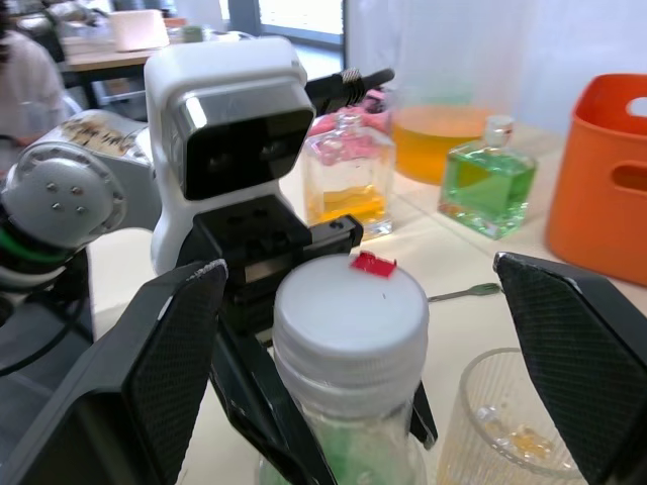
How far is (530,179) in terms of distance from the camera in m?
0.428

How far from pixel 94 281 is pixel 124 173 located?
0.259m

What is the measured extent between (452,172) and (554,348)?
412 millimetres

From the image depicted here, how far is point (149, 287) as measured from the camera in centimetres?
7.7

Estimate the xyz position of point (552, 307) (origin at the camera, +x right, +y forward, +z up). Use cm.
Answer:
(4.6, 7.8, -1.4)

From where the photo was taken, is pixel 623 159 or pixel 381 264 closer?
pixel 381 264

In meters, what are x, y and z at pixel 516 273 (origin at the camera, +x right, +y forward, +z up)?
(0.046, 0.092, -0.008)

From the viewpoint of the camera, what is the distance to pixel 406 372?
0.299 ft

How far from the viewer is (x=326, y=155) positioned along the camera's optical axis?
403 millimetres

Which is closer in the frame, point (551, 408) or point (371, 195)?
point (551, 408)

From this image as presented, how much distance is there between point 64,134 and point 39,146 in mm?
12

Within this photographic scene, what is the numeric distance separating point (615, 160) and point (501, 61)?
0.746 ft

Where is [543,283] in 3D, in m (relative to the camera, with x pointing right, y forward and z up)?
(0.046, 0.082, -0.009)

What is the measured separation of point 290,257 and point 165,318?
0.083 meters

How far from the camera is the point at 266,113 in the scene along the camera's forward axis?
0.359 ft

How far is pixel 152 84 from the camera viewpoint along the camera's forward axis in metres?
0.106

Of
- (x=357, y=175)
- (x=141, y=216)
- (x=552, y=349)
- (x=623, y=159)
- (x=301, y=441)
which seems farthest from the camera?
(x=357, y=175)

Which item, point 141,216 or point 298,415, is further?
point 141,216

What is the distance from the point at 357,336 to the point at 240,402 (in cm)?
4.6

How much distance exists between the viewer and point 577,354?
7.0 centimetres

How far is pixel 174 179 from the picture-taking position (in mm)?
131

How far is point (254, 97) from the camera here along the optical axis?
110 mm

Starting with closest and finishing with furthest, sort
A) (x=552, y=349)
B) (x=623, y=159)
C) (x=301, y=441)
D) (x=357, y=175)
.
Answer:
(x=552, y=349) < (x=301, y=441) < (x=623, y=159) < (x=357, y=175)
